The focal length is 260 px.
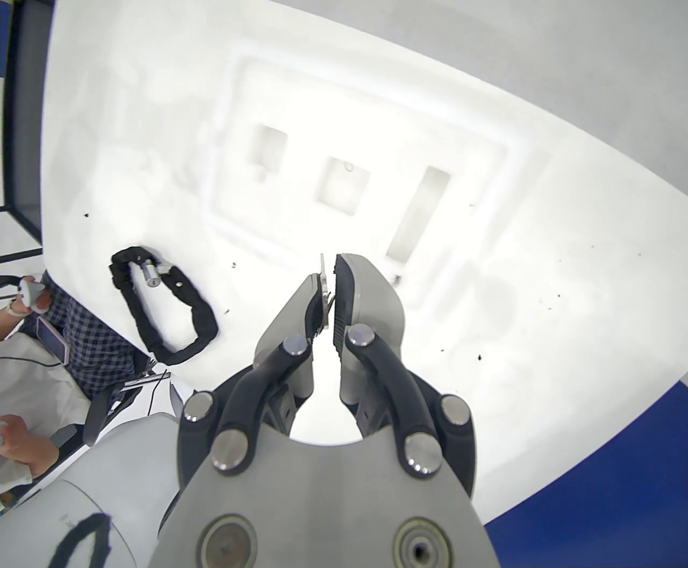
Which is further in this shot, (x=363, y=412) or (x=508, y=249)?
(x=508, y=249)

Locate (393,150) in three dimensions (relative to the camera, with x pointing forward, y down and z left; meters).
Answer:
(0.244, -0.122, -0.053)

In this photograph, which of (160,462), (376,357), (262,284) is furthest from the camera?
(160,462)

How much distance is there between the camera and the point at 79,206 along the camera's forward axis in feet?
1.445

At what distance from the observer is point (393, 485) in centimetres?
5.3

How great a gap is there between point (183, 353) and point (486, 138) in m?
0.516

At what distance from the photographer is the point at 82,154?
402 mm

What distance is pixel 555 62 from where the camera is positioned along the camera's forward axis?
21.3cm

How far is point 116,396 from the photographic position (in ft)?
2.415

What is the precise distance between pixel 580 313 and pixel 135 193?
0.621 meters

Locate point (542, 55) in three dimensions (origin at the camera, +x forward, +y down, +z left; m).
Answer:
(0.215, -0.207, -0.191)

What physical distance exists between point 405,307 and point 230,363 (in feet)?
1.061

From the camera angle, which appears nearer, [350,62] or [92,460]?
[350,62]

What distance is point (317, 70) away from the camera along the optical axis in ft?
0.789

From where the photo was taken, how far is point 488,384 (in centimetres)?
31.6

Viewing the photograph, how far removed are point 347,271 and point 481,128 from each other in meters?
0.209

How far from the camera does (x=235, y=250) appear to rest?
1.211 feet
